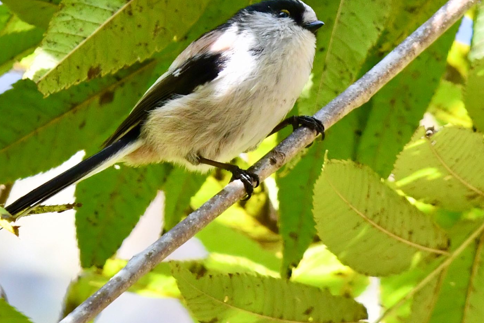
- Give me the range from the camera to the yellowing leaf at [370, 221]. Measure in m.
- 0.281 m.
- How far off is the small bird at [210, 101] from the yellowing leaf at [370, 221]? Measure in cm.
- 8.1 cm.
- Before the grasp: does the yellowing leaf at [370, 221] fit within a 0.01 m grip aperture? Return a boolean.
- False
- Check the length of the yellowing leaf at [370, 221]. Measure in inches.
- 1.6 in.
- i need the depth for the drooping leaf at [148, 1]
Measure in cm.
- 29.7 cm.
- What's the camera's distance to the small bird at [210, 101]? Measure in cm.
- 34.1 cm.
